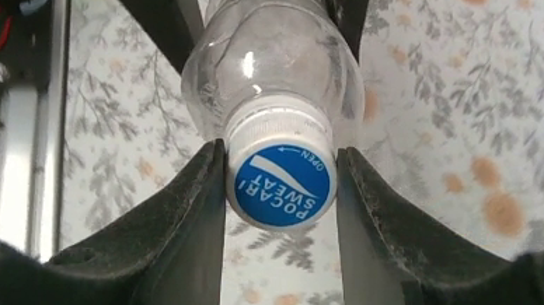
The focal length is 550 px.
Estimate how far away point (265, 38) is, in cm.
18.0
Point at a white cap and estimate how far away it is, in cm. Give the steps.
Position in the image: (279, 137)
Endpoints: (229, 163), (335, 160)
Span in pixels = √((335 - 229)² + (163 - 160)²) = 106 px
Real span ≈ 2.6 cm
Depth = focal length · real span / span in pixels = 550 · 2.6 / 106 = 13.5 cm
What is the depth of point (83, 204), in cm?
42.1
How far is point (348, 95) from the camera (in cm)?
19.0
